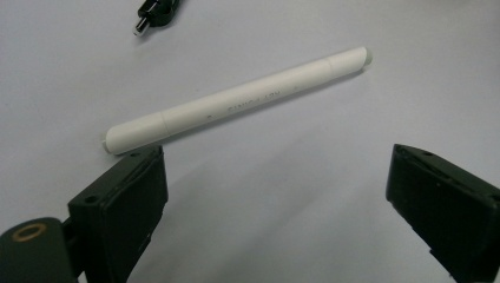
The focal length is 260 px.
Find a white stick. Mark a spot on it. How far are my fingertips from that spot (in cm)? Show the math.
Where the fingertips would meet: at (272, 158), depth: about 11.4 cm
White stick: at (151, 127), depth: about 12.1 cm
Forward = object depth - fingertip depth = 12.1 - 11.4 = 0.7 cm
Right of the fingertips: about -5.7 cm
Down from the fingertips: about -1.4 cm
Straight-line distance = sqrt(forward^2 + right^2 + down^2) = sqrt(0.7^2 + (-5.7)^2 + (-1.4)^2) = 5.9 cm
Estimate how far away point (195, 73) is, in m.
0.14
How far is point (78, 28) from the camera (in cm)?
14.2
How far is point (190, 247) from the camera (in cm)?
11.3
